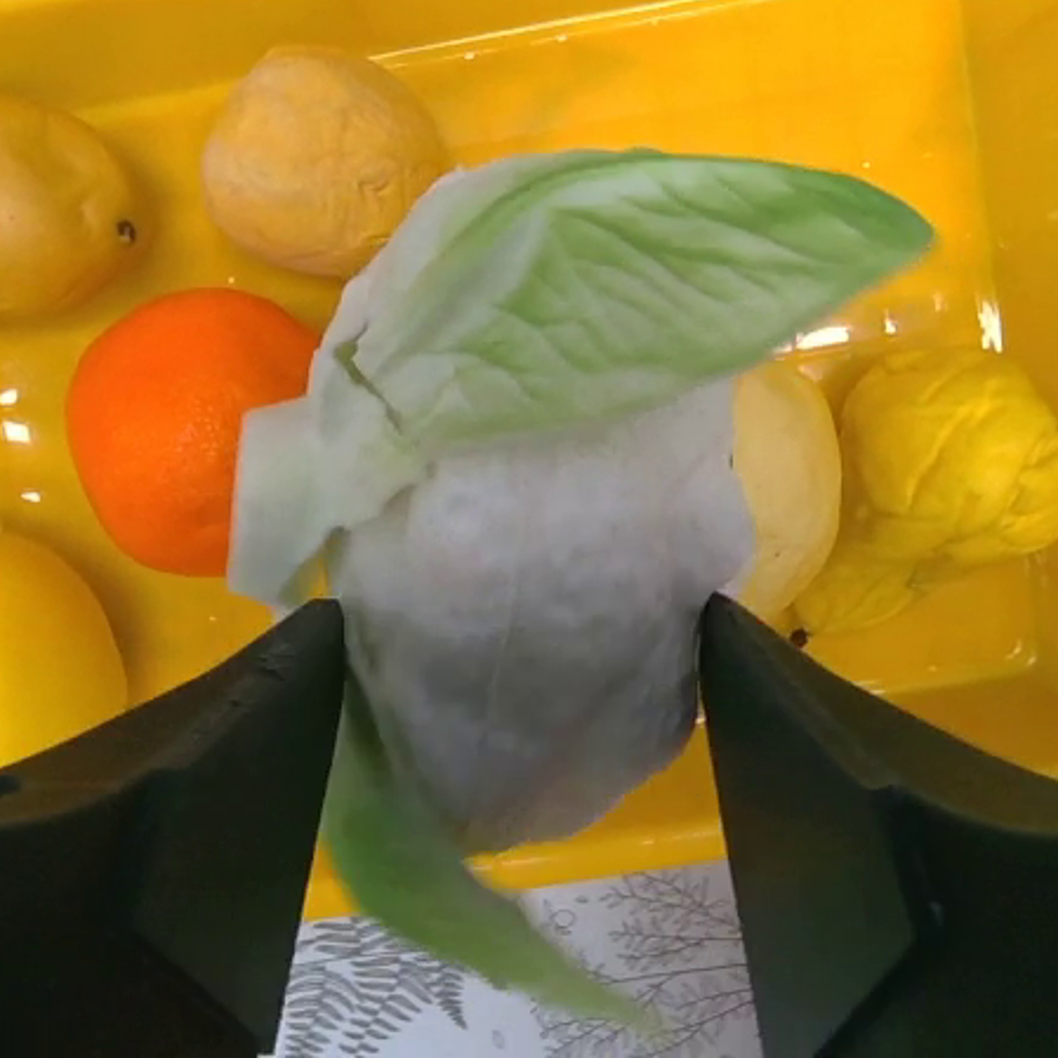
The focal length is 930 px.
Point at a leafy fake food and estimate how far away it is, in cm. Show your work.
Position in the image: (507, 479)
Edge pixels: (373, 916), (653, 152)
Apparent size = √((653 - 373)² + (916 - 152)²) = 814 px
True size ≈ 11.7 cm
Depth = focal length × true size / apparent size = 930 × 11.7 / 814 = 13.4 cm
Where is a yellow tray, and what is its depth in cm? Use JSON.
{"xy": [962, 67], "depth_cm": 26.8}
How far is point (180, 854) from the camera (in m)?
0.081
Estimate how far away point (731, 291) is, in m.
0.115
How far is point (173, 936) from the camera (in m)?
0.080
